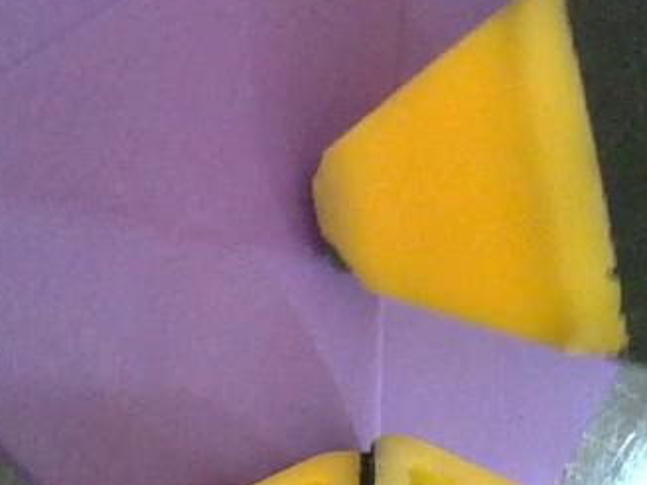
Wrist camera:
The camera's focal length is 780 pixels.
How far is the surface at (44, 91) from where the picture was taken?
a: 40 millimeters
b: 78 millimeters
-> b: 78 millimeters
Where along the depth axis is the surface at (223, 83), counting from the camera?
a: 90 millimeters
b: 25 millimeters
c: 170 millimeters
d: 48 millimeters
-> a: 90 millimeters
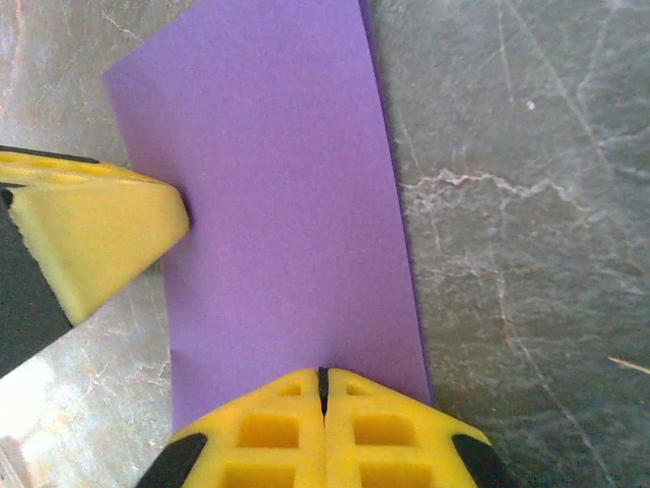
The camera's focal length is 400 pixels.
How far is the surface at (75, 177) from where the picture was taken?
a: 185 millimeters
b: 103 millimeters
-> b: 103 millimeters
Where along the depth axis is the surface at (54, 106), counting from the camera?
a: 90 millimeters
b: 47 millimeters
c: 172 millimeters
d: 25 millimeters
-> c: 172 millimeters
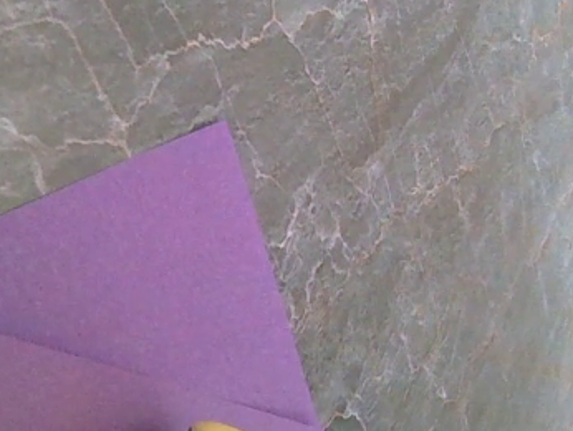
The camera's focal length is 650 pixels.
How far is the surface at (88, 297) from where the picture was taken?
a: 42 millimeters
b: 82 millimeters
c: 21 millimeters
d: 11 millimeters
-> b: 82 millimeters
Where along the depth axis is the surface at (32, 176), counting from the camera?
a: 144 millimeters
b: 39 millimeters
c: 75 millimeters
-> c: 75 millimeters
